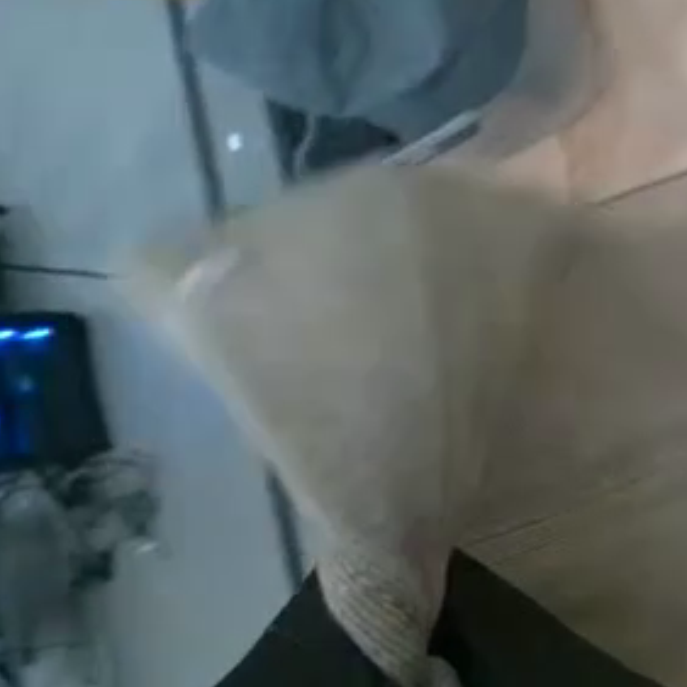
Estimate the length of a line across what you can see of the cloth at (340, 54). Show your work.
True size: about 17.9 cm
Edge pixels: (196, 54), (520, 54)
Size in pixels = 520 - 196 = 324 px
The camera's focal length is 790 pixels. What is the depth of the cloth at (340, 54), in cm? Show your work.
Depth = focal length * true size / size in pixels = 790 * 17.9 / 324 = 43.6 cm
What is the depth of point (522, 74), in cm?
39.9
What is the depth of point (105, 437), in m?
2.475
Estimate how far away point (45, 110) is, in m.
2.582
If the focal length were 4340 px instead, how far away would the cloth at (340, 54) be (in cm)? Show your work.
Depth = focal length * true size / size in pixels = 4340 * 17.9 / 324 = 239.8 cm
